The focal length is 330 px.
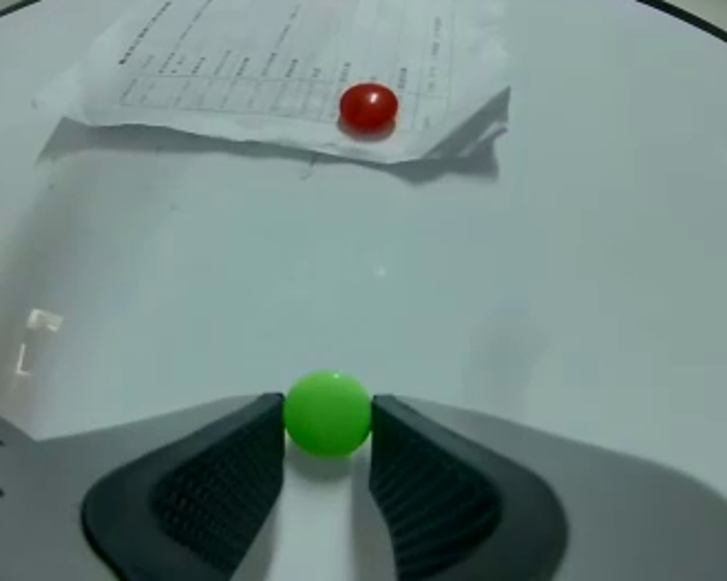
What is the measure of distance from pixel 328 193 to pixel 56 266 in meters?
0.157

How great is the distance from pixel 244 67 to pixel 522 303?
0.652ft

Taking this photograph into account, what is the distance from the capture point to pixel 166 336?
134 millimetres

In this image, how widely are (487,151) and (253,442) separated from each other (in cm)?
15.9

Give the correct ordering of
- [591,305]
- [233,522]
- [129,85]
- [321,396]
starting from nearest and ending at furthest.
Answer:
1. [233,522]
2. [321,396]
3. [591,305]
4. [129,85]

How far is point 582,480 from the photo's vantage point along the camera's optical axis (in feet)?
0.423

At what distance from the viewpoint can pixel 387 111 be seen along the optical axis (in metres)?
0.147

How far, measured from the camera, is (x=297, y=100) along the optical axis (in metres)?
0.158

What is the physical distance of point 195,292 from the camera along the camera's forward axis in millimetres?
138

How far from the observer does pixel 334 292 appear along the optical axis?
138 mm

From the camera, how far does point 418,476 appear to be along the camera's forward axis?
9.0cm

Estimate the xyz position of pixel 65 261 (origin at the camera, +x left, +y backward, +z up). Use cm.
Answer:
(16.2, -14.1, 1.1)

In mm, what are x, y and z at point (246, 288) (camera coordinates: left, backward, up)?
(50, -139, 0)

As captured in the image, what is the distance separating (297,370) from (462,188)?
10.8 cm

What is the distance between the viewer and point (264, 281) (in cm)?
13.9

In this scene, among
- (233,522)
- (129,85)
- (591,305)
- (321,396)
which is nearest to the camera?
(233,522)

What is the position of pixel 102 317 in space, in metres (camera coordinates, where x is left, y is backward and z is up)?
(0.125, -0.135, -0.017)

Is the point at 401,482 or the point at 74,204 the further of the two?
the point at 74,204

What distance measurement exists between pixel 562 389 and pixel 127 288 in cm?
19.9

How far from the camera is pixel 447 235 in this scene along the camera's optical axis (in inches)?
5.65

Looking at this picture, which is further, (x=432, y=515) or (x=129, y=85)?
(x=129, y=85)

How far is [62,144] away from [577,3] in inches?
15.70

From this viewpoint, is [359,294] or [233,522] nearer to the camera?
[233,522]
